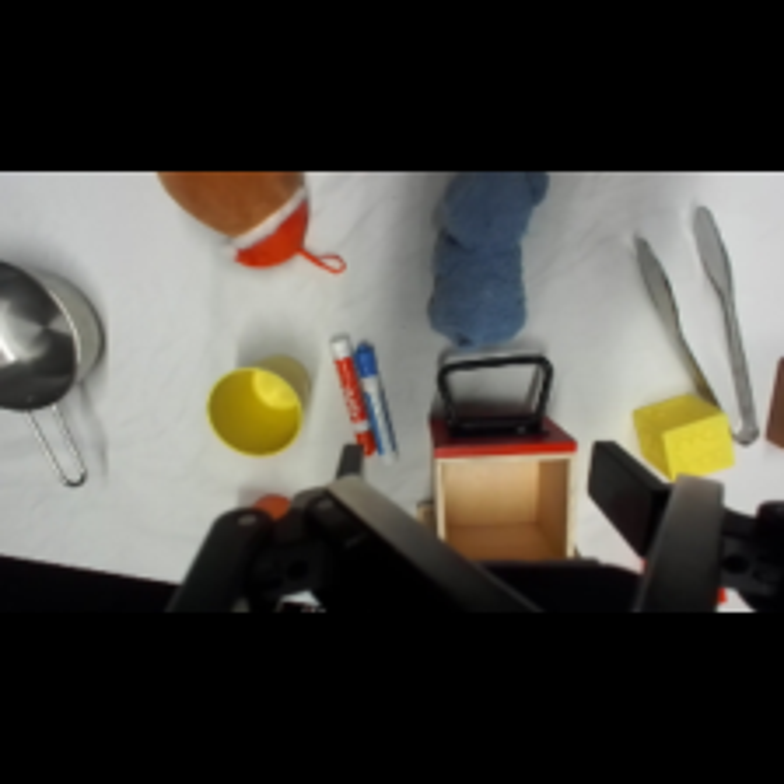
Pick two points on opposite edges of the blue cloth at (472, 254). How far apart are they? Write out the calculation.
Actual size ≈ 6.9 cm
Opposite edges: (436, 248), (518, 263)
Size in pixels = √((518 - 436)² + (263 - 248)²) = 83 px
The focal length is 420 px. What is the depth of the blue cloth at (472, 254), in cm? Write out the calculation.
Depth = focal length × actual size / size in pixels = 420 × 6.9 / 83 = 34.9 cm
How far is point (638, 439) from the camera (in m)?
0.436
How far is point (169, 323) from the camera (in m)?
0.413
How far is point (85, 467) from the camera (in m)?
0.467
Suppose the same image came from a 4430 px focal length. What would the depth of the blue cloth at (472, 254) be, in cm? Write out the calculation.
Depth = focal length × actual size / size in pixels = 4430 × 6.9 / 83 = 368.3 cm
